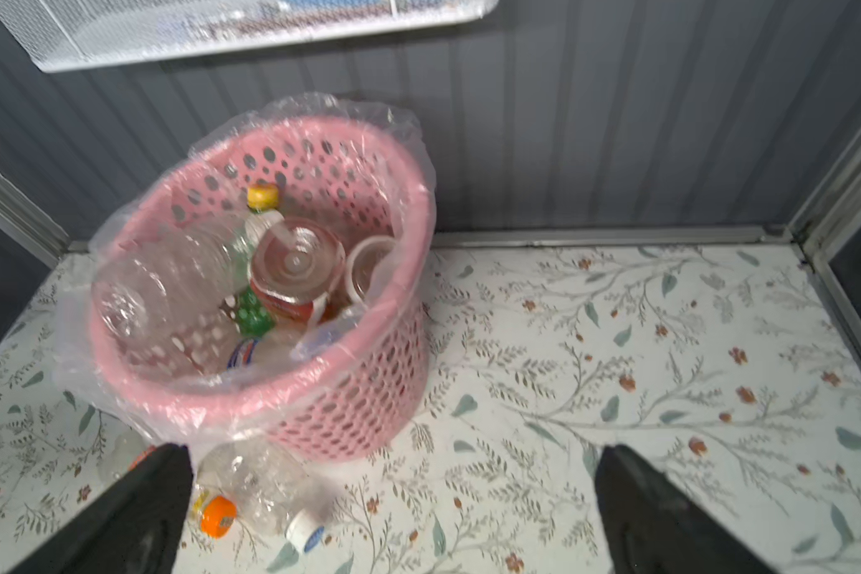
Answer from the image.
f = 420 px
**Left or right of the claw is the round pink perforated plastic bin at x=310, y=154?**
Left.

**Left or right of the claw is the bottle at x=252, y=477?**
Left.

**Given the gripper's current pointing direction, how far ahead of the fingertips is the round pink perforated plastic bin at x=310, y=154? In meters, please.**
0.342 meters.

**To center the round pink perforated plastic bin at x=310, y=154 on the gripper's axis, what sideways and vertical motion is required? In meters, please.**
Left 0.079 meters, down 0.039 meters.

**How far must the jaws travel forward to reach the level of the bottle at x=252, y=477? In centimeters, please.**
19.9 centimeters.

